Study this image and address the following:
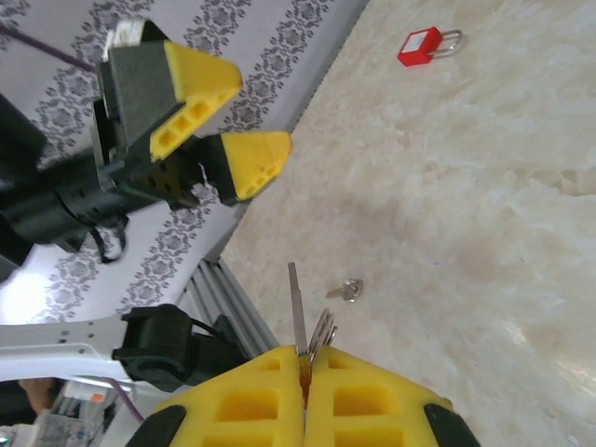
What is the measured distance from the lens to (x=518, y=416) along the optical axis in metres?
0.229

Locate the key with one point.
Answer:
[295, 303]

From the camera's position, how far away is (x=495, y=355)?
0.836 ft

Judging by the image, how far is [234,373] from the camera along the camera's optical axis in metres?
0.076

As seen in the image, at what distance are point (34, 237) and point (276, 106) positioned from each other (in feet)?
1.895

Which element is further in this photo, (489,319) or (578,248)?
(489,319)

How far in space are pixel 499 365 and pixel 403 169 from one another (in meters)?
0.228

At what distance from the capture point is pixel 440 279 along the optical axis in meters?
0.315

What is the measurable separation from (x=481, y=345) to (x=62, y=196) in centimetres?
31.0

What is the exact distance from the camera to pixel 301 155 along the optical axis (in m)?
0.628

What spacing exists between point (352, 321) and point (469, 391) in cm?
13.5

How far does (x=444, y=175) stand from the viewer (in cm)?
36.1

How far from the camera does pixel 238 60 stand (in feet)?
2.289

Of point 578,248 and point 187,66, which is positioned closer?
point 187,66

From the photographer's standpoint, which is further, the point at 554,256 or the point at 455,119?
the point at 455,119

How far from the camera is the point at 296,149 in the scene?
2.134ft

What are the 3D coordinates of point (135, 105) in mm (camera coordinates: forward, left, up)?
(179, 80, 60)

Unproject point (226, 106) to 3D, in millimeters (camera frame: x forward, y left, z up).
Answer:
(714, 140, 236)
